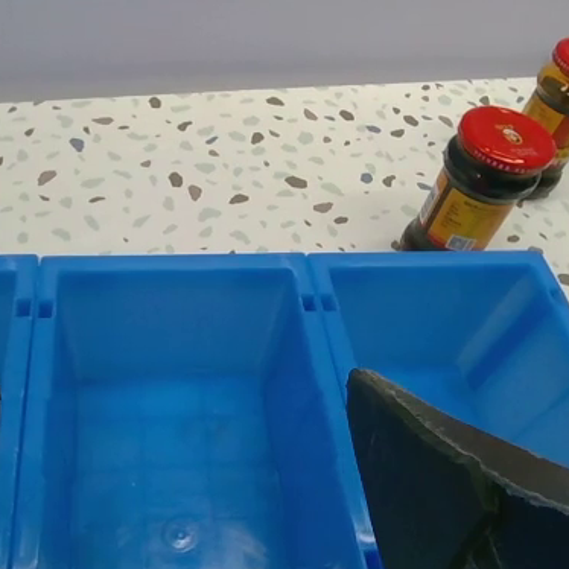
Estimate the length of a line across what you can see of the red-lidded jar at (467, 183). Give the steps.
True size ≈ 5.4 cm
Edge pixels: (441, 170), (511, 207)
Size in the image = √((511 − 441)² + (207 − 170)²) = 79 px
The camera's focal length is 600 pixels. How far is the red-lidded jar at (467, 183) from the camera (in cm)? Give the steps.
Distance from the camera = focal length × true size ÷ size in the image = 600 × 5.4 ÷ 79 = 41.0 cm
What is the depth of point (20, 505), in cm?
24.5
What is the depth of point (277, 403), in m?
0.375
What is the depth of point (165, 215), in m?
0.514
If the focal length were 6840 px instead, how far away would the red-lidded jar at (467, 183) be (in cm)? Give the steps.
Distance from the camera = focal length × true size ÷ size in the image = 6840 × 5.4 ÷ 79 = 467.5 cm
